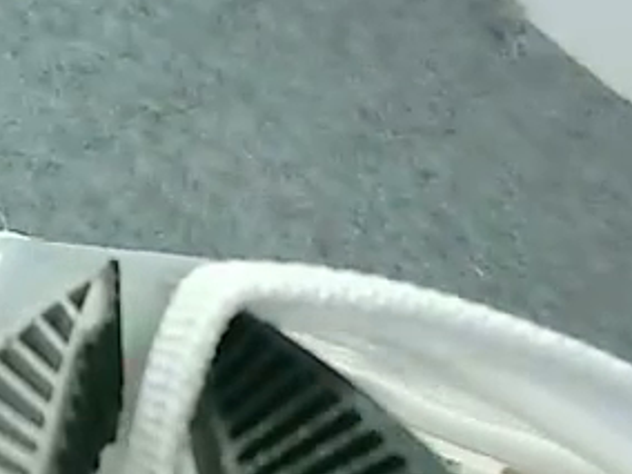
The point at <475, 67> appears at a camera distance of 16.8 in.
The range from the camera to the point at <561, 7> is 17.9 in.
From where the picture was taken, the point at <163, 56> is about 14.7 in away.
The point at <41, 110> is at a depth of 13.5 in.
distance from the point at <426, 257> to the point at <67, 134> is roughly 5.3 in
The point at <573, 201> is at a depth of 15.9 in.
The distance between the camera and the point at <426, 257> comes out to 14.3 in.
